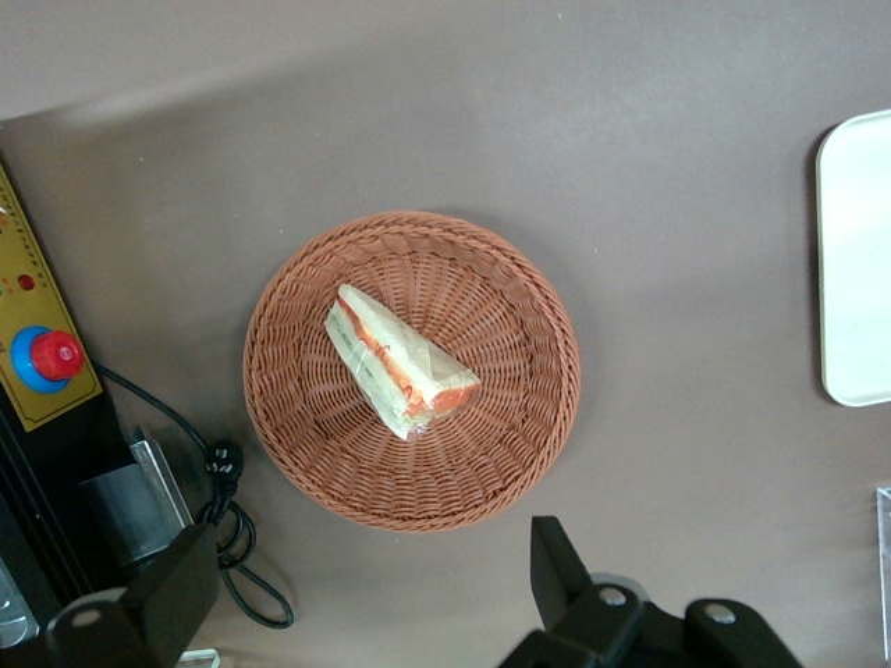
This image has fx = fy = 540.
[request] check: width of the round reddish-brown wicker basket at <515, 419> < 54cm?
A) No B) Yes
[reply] B) Yes
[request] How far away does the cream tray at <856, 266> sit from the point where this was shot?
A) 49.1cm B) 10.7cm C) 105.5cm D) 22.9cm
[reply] A) 49.1cm
